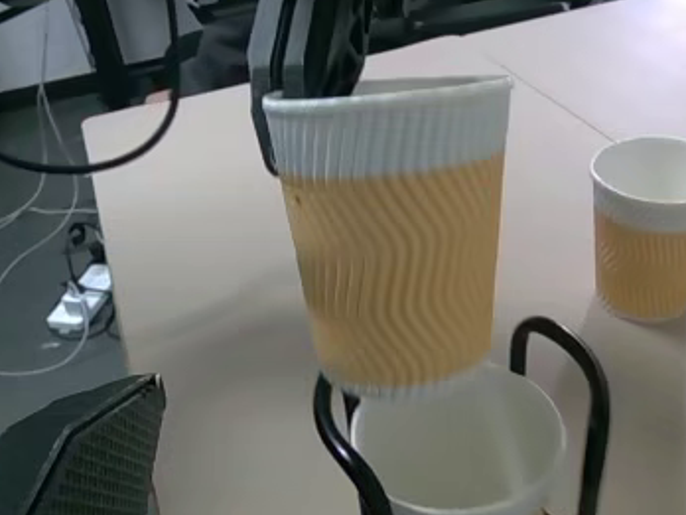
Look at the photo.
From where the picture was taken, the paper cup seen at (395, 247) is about 0.21 metres away.
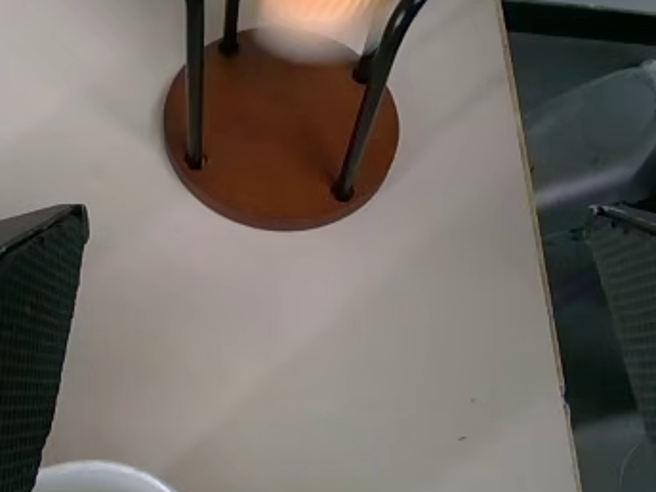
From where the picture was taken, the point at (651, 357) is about 0.10 metres away.
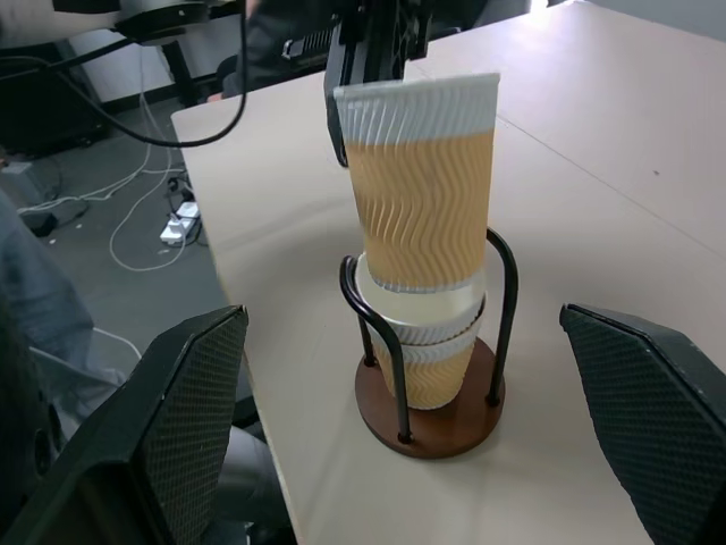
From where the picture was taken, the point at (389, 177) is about 0.17 metres away.
